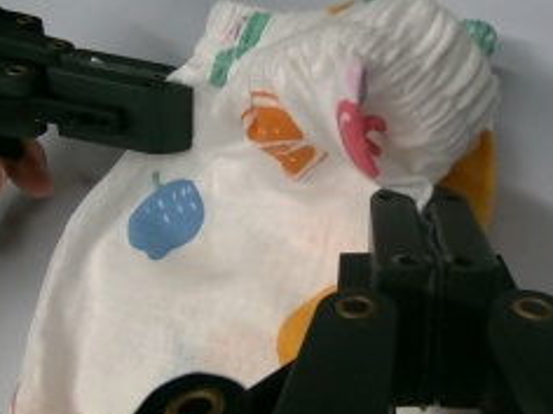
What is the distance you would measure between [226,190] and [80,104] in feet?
0.184

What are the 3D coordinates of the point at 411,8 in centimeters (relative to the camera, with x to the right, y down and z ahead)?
(2.6, -3.8, 9.3)

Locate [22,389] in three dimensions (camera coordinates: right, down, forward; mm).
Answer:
(-68, 49, 153)

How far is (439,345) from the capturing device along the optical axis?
7.3 cm

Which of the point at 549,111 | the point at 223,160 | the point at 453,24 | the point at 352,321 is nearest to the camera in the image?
the point at 352,321

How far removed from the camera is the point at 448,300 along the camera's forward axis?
0.071 meters

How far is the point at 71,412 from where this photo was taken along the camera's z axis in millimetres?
143

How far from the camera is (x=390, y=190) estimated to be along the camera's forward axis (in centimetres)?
9.6

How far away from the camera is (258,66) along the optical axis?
12.4cm

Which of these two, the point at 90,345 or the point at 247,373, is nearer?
the point at 247,373

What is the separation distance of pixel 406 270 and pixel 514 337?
18mm

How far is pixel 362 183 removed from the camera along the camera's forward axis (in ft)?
0.356

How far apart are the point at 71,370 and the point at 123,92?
0.259 ft

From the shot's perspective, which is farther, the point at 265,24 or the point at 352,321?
the point at 265,24

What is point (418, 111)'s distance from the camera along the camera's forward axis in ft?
0.303

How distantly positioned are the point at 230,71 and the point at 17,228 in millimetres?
155

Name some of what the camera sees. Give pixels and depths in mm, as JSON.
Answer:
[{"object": "gathered fabric", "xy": [219, 258], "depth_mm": 130}]

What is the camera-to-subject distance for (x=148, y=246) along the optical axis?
0.493ft
